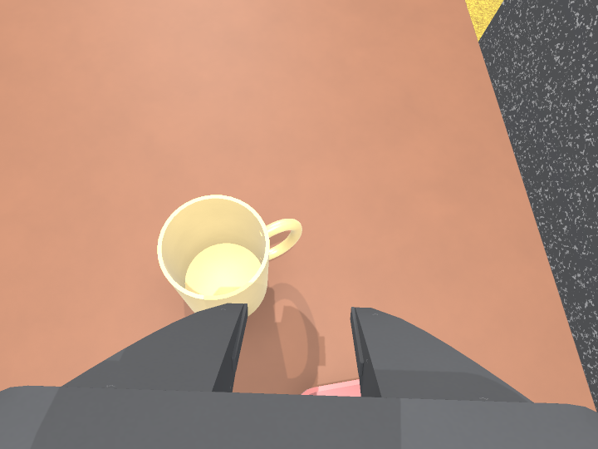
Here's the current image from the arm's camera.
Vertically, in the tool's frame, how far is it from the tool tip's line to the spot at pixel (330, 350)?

down 8.0 inches

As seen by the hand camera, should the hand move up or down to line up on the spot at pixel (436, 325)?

down

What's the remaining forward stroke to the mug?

11.0 inches

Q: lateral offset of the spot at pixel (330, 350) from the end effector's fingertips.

right 1.0 inches

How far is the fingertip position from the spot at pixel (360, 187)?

14.5 inches

